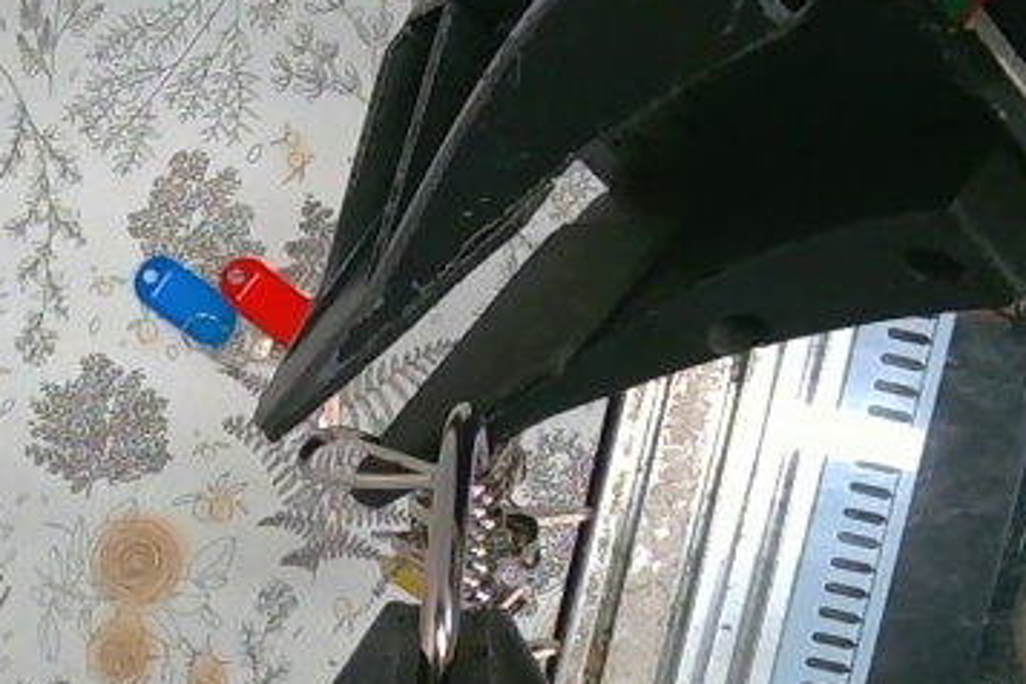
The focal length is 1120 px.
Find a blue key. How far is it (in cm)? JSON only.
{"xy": [173, 294], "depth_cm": 46.7}
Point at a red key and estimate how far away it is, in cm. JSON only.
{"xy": [268, 303], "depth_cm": 46.2}
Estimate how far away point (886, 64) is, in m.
0.136
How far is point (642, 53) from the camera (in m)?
0.135
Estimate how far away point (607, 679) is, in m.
0.482
